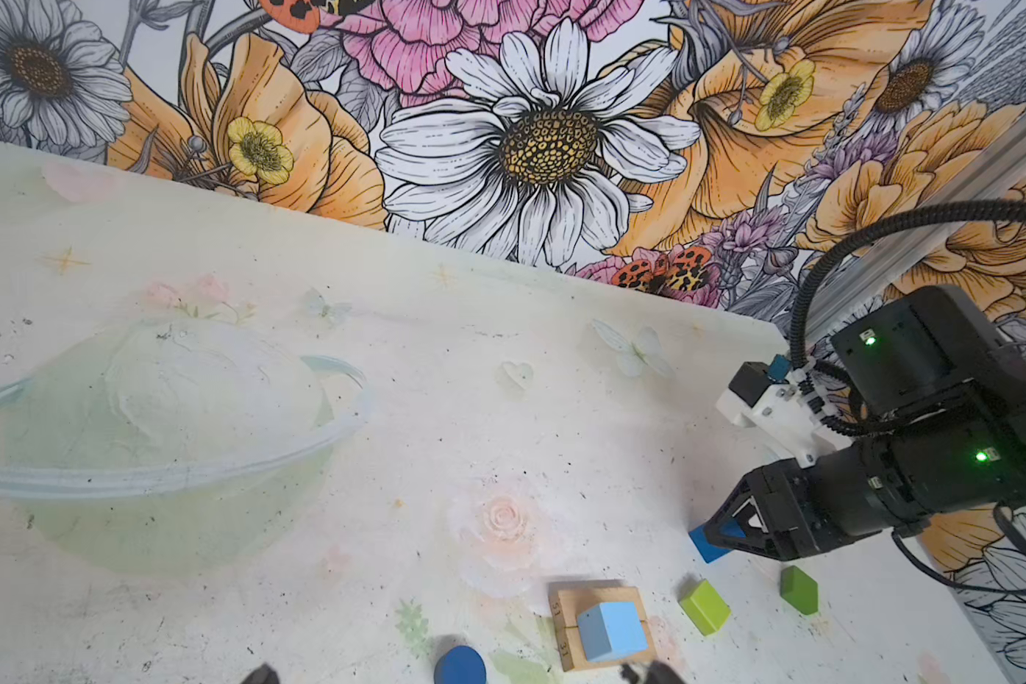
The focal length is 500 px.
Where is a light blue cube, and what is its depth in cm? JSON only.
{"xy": [610, 628], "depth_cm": 32.7}
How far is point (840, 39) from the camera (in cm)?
48.6
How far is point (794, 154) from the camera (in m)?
0.579
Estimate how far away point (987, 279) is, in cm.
63.5
